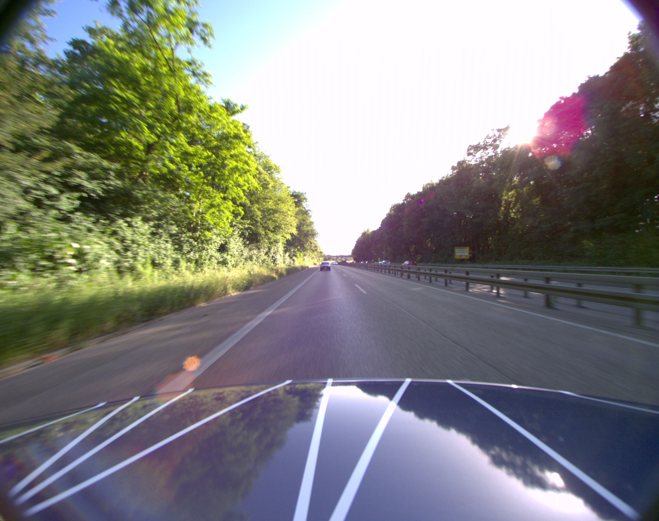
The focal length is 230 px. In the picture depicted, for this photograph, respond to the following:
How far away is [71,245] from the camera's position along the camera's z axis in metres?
7.48

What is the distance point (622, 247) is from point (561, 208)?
842 centimetres

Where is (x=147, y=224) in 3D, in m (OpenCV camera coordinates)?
(-8.79, -1.83, 11.07)

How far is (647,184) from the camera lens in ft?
62.9

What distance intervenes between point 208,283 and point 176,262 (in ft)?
13.0

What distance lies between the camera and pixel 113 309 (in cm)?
512

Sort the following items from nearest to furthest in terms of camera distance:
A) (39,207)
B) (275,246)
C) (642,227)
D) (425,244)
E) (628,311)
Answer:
(628,311) < (39,207) < (642,227) < (275,246) < (425,244)

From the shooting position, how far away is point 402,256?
249 ft

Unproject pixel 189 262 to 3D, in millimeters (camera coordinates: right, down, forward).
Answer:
(-8733, -35, 14305)

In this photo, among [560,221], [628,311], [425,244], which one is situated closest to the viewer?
[628,311]

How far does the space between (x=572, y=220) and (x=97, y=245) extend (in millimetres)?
35558

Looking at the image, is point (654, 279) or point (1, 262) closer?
point (1, 262)

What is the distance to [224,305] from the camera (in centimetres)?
936

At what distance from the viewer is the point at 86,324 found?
490cm

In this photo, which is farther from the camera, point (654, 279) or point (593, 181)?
point (593, 181)

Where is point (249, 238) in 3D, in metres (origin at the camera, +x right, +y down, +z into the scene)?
(-8.90, -2.69, 25.23)

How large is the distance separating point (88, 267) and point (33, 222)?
1.78 meters

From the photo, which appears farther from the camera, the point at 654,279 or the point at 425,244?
the point at 425,244

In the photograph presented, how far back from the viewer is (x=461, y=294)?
398 inches

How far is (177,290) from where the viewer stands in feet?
28.6

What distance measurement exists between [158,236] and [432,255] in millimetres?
52572

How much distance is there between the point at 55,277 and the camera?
701cm

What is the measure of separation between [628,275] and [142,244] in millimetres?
30147
